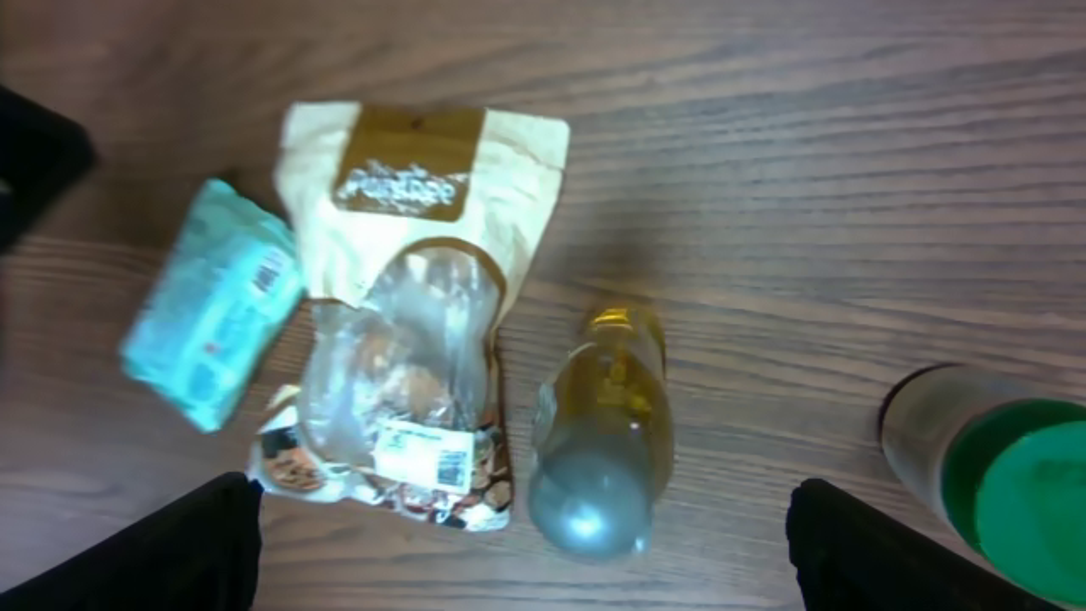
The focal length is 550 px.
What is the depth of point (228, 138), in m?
0.32
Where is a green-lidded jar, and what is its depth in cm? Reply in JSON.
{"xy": [981, 440], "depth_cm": 19.6}
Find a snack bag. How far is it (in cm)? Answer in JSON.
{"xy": [419, 189], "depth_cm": 27.0}
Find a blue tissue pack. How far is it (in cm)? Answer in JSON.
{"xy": [224, 297], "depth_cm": 31.0}
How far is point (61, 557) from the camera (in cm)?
38.9
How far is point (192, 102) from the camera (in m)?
0.33
